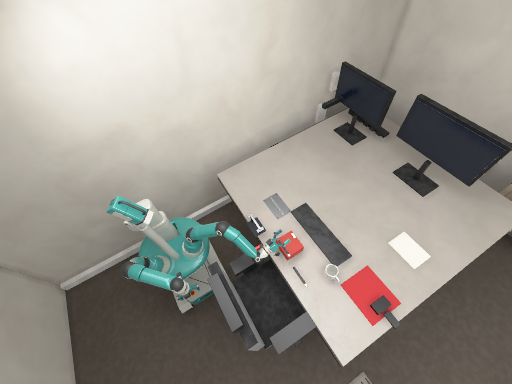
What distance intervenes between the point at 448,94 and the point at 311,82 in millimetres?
1295

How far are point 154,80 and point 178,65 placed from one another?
18.2cm

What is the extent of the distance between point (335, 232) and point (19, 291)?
2577 mm

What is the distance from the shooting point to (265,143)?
2.556 m

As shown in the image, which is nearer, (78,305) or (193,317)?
(193,317)

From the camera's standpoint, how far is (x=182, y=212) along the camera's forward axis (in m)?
2.643

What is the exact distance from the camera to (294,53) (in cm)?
195.1

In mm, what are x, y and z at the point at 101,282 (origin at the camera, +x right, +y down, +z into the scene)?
(-1592, 932, 2473)

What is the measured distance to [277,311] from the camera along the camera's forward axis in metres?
1.710

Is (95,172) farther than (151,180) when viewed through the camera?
No

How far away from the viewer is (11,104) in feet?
4.124

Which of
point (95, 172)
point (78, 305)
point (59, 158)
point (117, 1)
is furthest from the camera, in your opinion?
point (78, 305)

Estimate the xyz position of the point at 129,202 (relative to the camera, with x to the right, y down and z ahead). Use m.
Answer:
(-0.634, 0.053, 1.202)

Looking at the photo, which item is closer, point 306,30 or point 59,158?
point 59,158

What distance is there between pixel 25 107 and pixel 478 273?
3639 mm

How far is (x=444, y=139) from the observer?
1.577m

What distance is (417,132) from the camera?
1.719 meters

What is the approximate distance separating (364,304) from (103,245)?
2346 mm

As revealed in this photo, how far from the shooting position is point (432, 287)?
1523 mm

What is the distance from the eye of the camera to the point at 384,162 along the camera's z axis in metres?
2.102

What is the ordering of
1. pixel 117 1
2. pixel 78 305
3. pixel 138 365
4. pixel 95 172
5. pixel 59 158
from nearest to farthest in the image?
pixel 117 1
pixel 59 158
pixel 95 172
pixel 138 365
pixel 78 305

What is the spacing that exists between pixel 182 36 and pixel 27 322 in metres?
2.422

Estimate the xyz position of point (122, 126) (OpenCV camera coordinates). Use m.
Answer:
(-0.912, -0.447, 1.639)
